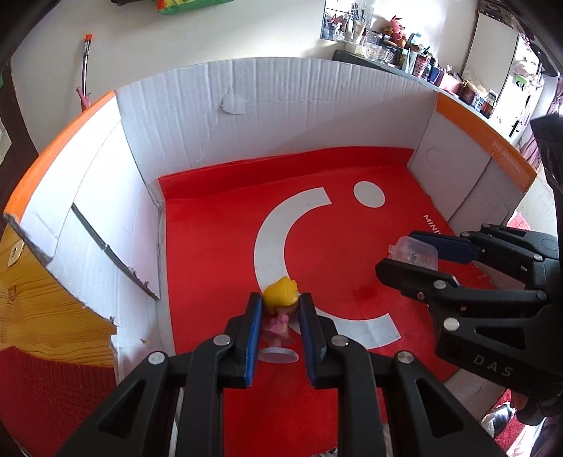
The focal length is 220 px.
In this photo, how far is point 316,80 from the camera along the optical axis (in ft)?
0.443

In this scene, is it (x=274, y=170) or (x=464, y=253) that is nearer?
(x=464, y=253)

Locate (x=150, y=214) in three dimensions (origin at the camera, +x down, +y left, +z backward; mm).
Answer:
(-12, 100, -146)

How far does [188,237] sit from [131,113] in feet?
0.326

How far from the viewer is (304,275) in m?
0.140

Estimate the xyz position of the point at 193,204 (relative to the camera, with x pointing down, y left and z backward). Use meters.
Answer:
(-0.021, 0.072, -0.170)

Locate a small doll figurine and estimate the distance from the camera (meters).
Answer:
(279, 311), 0.109 meters

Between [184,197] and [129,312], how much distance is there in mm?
107

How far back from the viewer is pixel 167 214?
0.529 feet

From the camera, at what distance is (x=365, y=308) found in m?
0.127

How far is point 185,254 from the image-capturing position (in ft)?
0.469

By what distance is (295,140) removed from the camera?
17.0cm

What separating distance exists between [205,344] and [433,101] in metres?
0.266

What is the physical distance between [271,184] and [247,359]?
147mm

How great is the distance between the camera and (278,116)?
0.150 metres

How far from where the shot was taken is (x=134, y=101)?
98 mm

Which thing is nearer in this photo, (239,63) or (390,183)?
(239,63)
